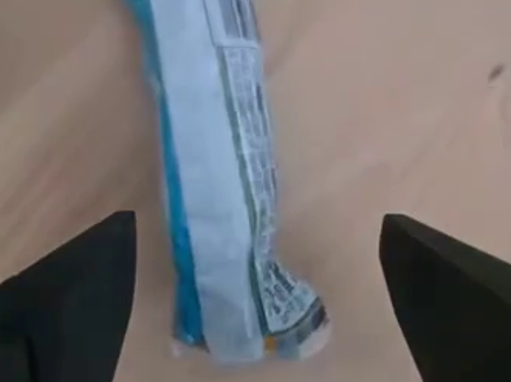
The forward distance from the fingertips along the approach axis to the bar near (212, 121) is 0.016 m.
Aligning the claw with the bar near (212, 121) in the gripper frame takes 0.010 m to the left and 0.025 m up.
